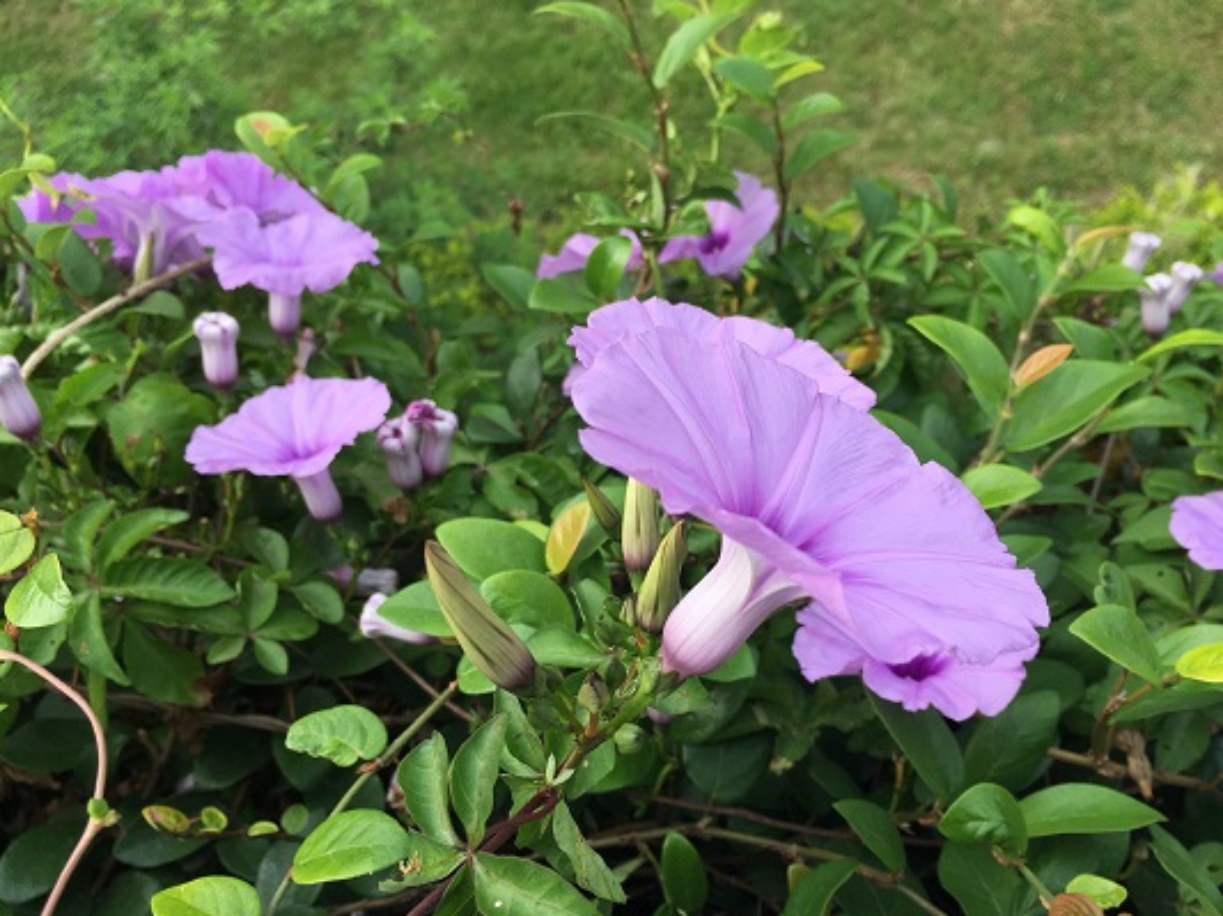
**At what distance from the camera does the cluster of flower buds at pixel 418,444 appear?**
0.493 m

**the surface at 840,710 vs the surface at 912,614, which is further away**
The surface at 840,710

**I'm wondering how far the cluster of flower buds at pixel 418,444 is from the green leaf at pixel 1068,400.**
0.169 m

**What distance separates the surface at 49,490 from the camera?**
0.483 m

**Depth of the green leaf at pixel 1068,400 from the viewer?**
0.483 m

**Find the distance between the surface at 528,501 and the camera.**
0.505 m

